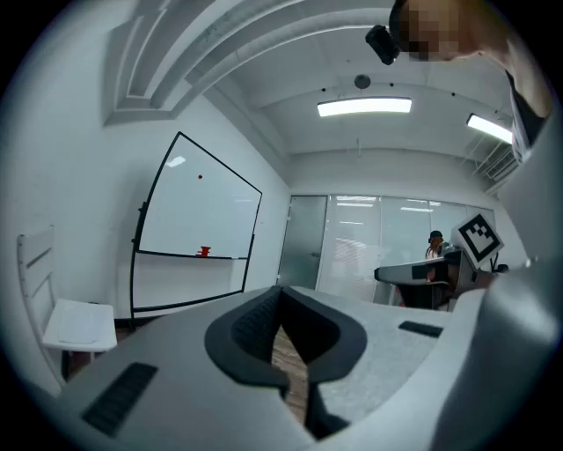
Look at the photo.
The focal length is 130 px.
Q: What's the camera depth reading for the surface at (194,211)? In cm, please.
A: 97 cm
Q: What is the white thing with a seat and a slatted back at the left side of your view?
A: A white chair
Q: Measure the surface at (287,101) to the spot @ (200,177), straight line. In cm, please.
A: 210 cm
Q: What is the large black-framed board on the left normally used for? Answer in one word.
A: Writing
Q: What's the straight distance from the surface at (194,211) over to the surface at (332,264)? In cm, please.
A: 251 cm
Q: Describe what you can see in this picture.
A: A fisheye view past dark gripper fingers shows a white-walled room with a whiteboard, a white chair, glass panels, bright ceiling lights and a person at the upper right.
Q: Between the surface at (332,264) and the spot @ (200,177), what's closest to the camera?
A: the spot @ (200,177)
